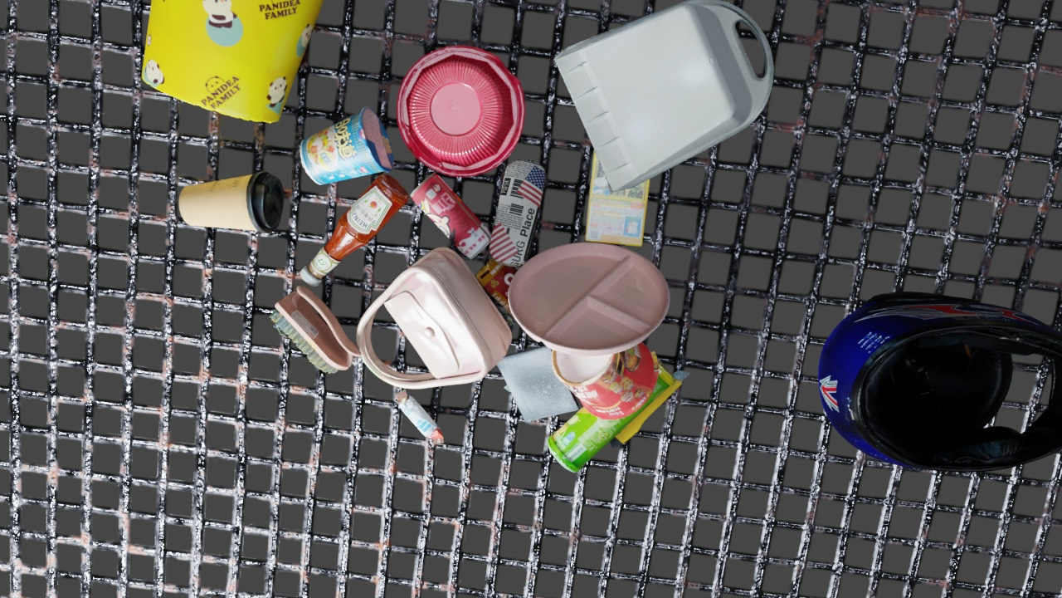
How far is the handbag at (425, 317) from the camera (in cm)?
115.4
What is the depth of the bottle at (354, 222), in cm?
115.0
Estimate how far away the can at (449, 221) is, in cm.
114.3
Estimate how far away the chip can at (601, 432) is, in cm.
118.1
